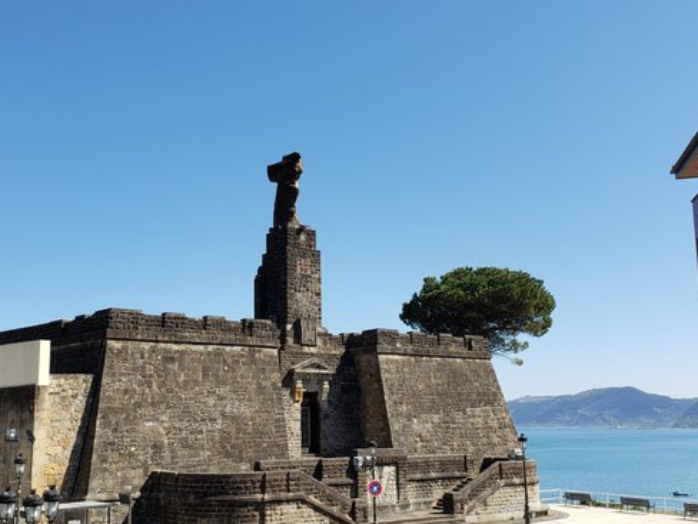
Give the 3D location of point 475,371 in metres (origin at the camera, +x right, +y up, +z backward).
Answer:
(6.83, -5.96, -38.52)

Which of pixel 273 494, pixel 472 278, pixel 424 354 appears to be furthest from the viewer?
pixel 472 278

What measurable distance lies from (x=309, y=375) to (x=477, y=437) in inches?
389

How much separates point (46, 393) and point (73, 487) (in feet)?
11.9

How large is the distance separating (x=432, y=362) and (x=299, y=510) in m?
13.6

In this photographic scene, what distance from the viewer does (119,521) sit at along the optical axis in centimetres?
2496

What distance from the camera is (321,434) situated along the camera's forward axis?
32745 mm

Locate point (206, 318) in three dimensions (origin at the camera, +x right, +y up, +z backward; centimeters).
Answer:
(-611, -244, -2995)

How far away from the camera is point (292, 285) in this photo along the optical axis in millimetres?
32390

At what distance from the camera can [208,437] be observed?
92.6 feet

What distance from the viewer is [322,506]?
25738 millimetres

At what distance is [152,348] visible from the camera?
28.2m

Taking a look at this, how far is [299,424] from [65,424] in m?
10.6

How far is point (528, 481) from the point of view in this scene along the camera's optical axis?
1259 inches

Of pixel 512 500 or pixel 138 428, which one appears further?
pixel 512 500

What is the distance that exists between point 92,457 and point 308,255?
13280 mm

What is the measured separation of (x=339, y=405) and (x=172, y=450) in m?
9.27

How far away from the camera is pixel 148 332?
92.6ft

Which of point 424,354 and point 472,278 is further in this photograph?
point 472,278

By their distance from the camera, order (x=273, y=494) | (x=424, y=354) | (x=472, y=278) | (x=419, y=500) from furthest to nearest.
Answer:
(x=472, y=278)
(x=424, y=354)
(x=419, y=500)
(x=273, y=494)

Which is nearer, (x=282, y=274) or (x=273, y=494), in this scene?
(x=273, y=494)

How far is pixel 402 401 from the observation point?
33958 mm

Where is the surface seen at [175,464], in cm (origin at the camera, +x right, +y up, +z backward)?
(-678, -790, -2687)
